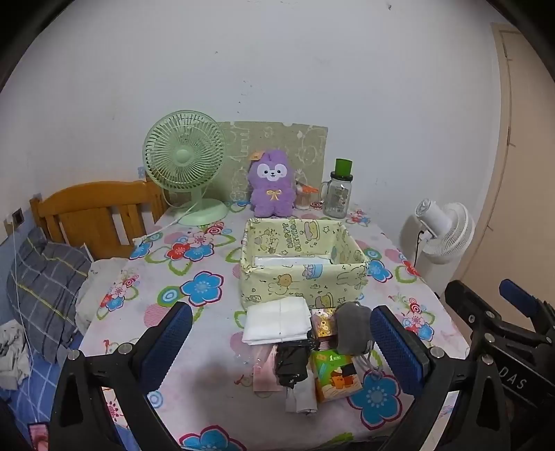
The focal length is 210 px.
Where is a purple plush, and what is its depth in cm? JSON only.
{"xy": [270, 174], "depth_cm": 61.8}
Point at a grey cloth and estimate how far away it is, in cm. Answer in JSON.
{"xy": [351, 317], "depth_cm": 26.4}
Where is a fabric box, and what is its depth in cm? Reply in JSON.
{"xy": [338, 282], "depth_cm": 31.4}
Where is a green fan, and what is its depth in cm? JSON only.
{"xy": [184, 147], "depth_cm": 42.3}
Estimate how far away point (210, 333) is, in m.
0.30
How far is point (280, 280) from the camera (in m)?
0.29
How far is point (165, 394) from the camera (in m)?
0.20
